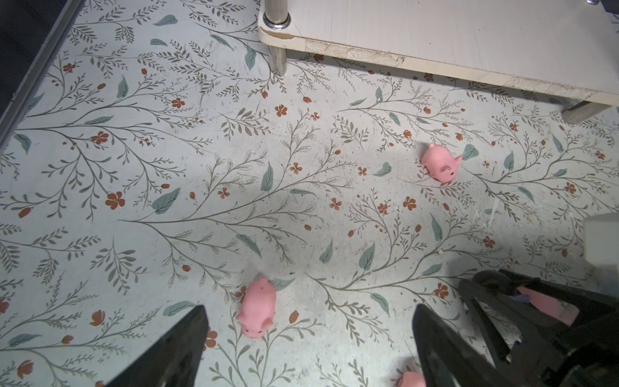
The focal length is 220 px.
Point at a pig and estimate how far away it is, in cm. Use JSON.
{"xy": [257, 310], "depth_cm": 19.2}
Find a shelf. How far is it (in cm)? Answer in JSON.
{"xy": [435, 33], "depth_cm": 26.7}
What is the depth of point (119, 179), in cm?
23.6
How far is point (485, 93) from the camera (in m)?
0.337
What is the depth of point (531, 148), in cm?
31.5
